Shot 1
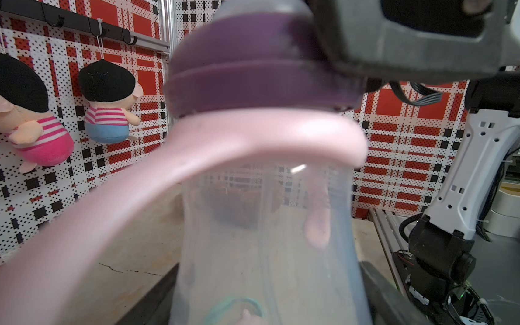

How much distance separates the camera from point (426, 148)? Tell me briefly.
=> Point (426, 148) sits about 57 cm away.
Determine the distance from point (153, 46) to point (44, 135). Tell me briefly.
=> Around 40 cm, point to point.
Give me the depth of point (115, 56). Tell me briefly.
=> I'd say 57 cm.
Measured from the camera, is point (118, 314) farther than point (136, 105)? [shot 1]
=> No
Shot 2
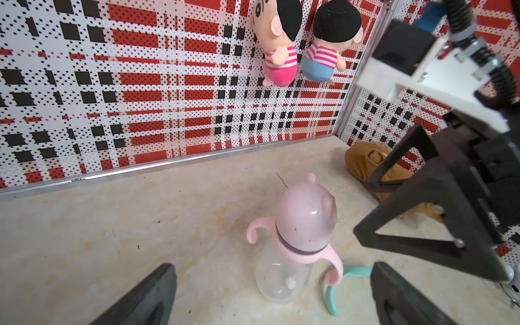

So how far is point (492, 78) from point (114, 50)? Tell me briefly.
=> About 49 cm, straight-line.
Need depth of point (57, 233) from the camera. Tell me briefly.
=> I'd estimate 33 cm.
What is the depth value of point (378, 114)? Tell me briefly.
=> Maybe 70 cm.
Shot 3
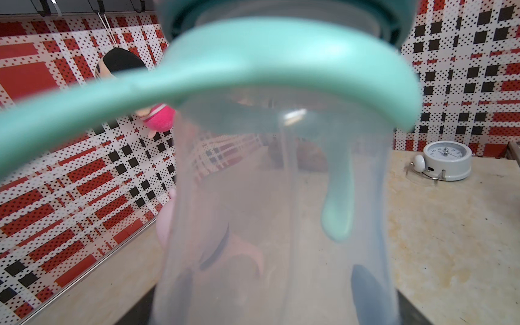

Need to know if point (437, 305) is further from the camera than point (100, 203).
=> No
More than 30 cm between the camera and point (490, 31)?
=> Yes
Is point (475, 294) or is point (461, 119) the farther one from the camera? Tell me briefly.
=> Point (461, 119) is the farther one.
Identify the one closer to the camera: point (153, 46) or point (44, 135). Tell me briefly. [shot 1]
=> The nearer one is point (44, 135).
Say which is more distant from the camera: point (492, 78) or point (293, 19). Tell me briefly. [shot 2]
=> Point (293, 19) is deeper.
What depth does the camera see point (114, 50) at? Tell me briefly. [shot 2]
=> It's 37 cm away.
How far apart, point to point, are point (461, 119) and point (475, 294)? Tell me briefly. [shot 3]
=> I get 42 cm.
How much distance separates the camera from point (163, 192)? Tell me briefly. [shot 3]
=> Somewhere near 63 cm.
